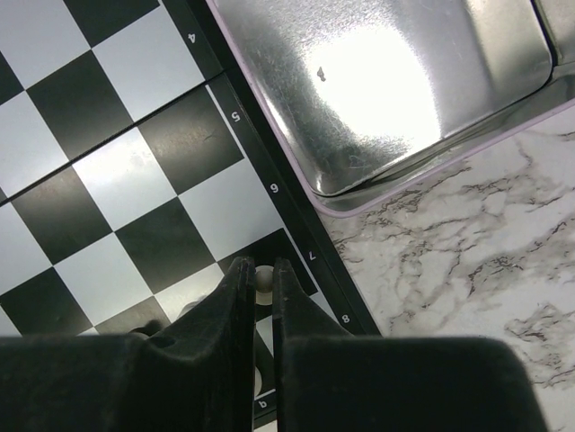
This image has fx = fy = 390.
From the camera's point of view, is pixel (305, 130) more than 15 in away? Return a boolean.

False

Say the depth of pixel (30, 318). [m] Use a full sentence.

The distance from the camera to pixel (30, 318) is 0.167 m.

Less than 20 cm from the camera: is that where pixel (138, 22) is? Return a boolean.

True

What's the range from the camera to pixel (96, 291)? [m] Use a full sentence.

Pixel (96, 291) is at a depth of 0.164 m.

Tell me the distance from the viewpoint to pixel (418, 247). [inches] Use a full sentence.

In camera coordinates, pixel (418, 247) has a depth of 7.0 in.

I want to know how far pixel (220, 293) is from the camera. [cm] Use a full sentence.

From the lens, pixel (220, 293) is about 10.4 cm away.

